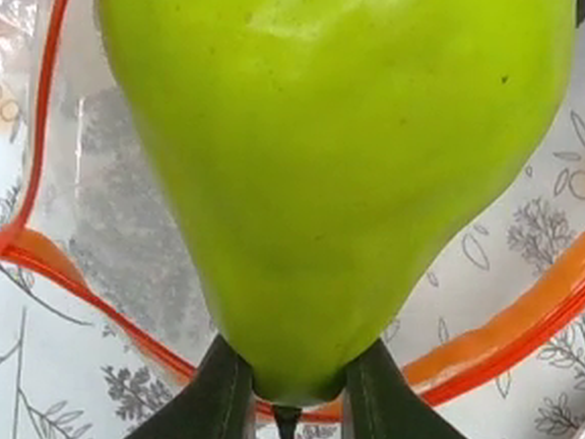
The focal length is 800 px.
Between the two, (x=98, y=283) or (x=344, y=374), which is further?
(x=98, y=283)

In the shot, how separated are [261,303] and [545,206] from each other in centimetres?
13.3

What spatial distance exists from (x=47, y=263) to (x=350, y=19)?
6.92 inches

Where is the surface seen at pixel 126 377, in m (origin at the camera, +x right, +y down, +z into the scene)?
(-0.048, 0.046, 0.232)

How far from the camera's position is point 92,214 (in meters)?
0.244

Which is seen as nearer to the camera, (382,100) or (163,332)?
(382,100)

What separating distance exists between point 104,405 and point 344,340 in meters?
0.132

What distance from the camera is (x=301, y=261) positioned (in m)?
0.108

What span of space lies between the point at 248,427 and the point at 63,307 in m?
0.159

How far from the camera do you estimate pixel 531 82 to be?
10.0cm

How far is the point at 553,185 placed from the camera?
0.733 feet

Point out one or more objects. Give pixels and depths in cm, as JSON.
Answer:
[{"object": "glossy tapered pear", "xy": [332, 49], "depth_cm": 8.9}]

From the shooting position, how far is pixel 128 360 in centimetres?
23.3

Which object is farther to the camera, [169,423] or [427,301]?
[427,301]

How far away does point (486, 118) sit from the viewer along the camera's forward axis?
99 mm

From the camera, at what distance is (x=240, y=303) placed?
0.384 ft

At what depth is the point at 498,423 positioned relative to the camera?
0.213 m

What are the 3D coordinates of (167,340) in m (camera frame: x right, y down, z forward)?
(-0.036, 0.035, 0.232)
